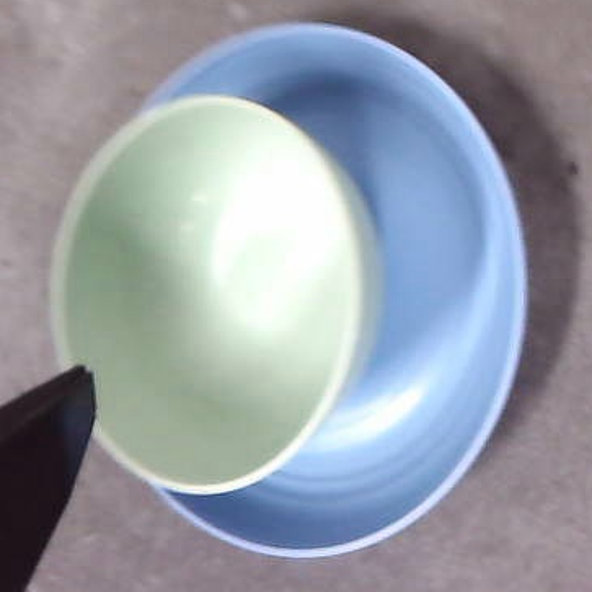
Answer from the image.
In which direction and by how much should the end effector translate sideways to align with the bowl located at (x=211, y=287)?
left 6.7 cm

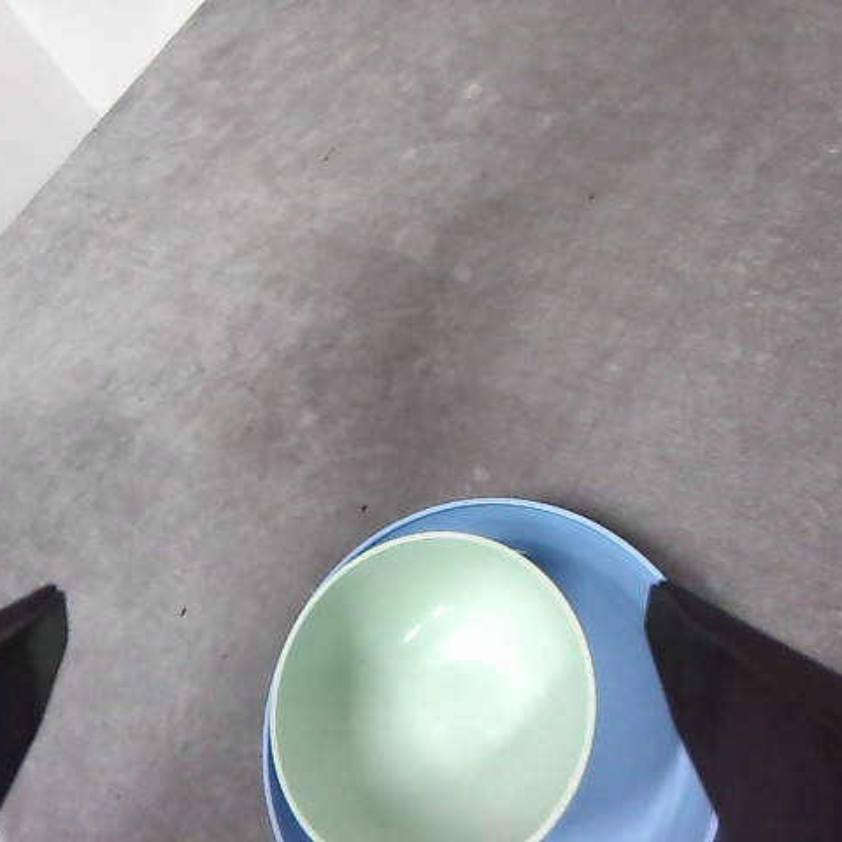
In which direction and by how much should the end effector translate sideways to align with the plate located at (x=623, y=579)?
right 11.7 cm

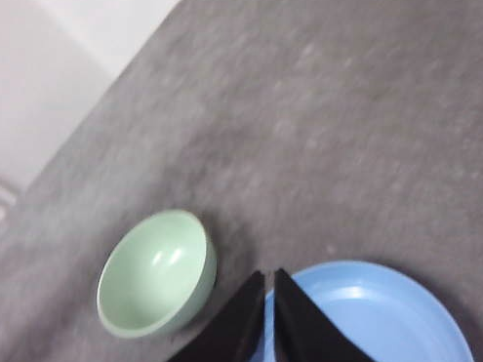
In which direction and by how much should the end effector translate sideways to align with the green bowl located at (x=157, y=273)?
left 12.7 cm

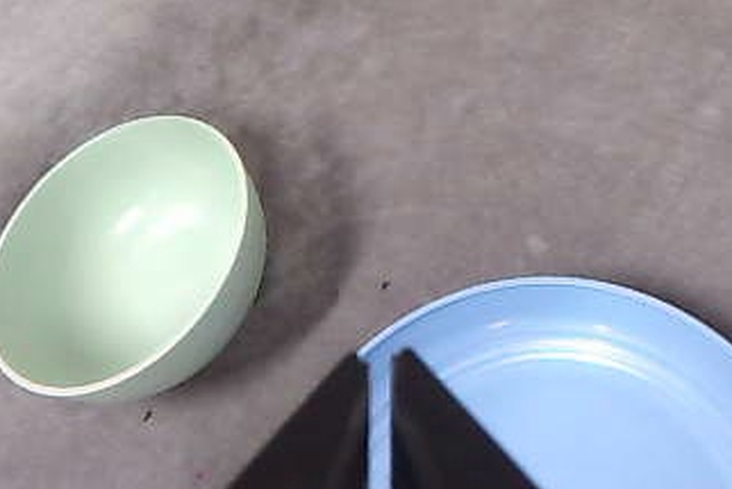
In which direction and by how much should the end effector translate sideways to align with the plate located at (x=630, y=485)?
right 8.7 cm

